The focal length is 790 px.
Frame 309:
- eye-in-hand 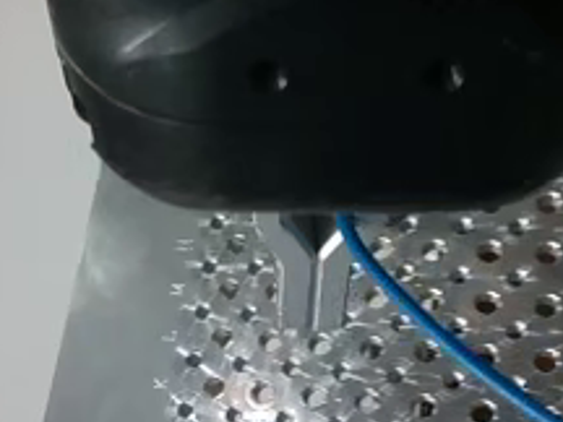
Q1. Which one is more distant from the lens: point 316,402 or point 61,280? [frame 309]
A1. point 61,280

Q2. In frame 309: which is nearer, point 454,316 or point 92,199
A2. point 454,316

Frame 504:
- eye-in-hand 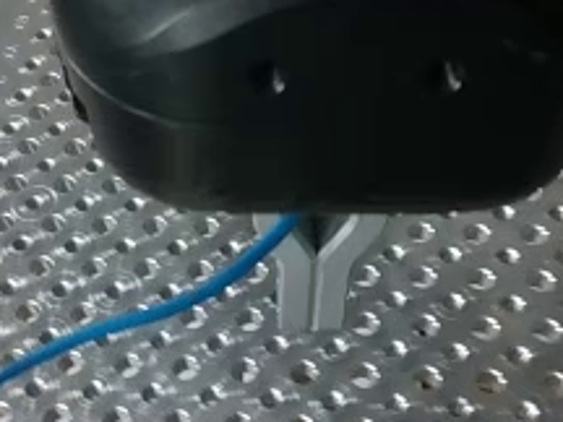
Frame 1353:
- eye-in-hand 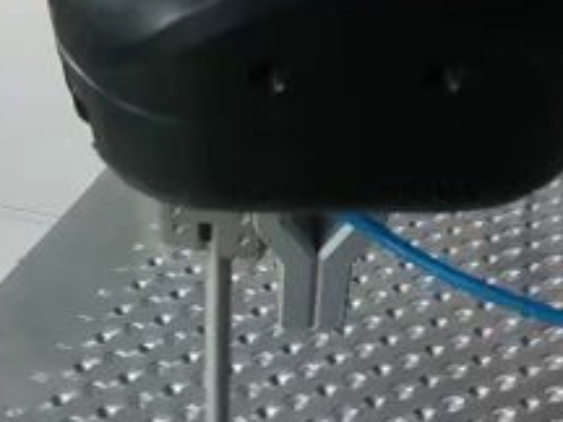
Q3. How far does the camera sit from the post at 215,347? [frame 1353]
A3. 9.9 in

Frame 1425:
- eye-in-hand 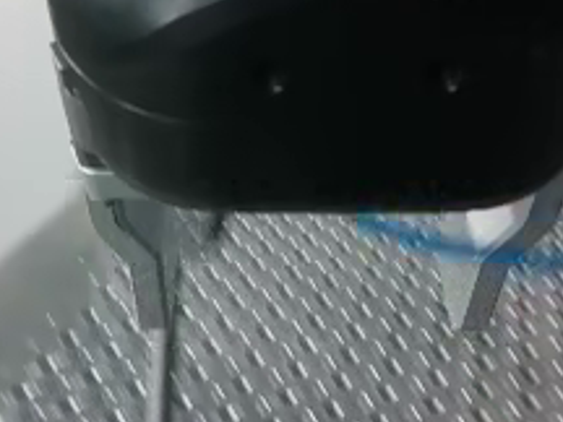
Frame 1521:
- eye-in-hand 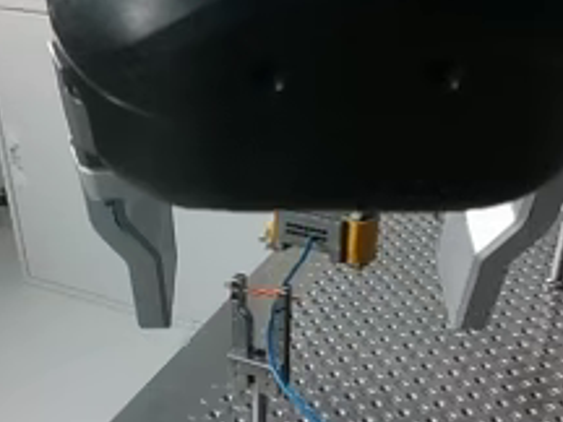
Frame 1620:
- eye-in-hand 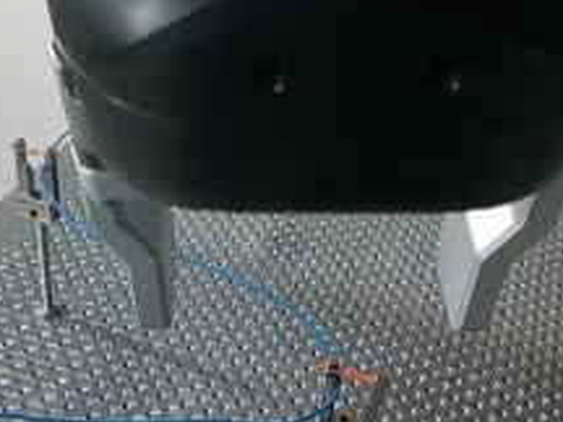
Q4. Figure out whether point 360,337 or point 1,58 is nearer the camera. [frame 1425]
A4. point 360,337

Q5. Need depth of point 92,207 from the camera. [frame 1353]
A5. 16.9 in

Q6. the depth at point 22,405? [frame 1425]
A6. 12.0 in

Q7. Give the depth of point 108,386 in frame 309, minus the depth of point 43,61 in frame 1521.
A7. -54.5 in

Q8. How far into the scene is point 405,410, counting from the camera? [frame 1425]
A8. 13.1 in

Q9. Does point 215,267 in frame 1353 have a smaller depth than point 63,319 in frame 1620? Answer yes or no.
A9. yes

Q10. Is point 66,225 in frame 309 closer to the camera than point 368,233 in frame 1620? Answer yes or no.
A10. yes

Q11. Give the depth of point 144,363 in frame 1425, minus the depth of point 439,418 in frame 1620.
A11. -11.8 in

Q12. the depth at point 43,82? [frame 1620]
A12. 71.8 in

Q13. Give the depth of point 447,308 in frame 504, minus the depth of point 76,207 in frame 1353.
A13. -6.1 in

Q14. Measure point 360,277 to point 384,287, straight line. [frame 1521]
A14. 1.1 in

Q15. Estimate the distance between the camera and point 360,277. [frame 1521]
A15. 28.7 in

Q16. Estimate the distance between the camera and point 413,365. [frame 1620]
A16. 26.8 in

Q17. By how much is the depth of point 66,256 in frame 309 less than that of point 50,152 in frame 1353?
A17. 46.3 in

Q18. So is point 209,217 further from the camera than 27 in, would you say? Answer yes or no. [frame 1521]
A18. yes

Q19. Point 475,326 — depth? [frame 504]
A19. 10.6 in

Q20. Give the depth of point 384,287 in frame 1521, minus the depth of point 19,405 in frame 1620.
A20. 4.6 in

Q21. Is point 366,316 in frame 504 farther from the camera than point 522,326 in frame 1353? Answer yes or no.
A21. no

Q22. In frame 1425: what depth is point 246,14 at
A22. 3.1 in

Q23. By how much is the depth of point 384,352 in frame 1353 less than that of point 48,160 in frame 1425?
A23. 42.7 in

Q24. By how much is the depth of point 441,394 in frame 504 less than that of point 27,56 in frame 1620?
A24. 60.9 in

